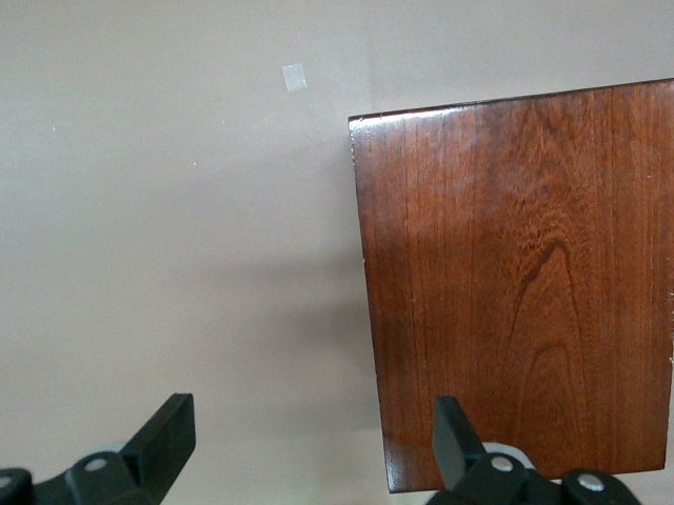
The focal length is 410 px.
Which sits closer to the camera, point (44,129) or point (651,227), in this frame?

Point (651,227)

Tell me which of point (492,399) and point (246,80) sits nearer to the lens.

Point (492,399)

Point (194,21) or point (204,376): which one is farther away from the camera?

Point (204,376)

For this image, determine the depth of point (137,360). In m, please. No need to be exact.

0.58 metres

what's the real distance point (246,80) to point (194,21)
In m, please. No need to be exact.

0.09 metres

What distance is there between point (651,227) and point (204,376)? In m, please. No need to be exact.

0.55 metres

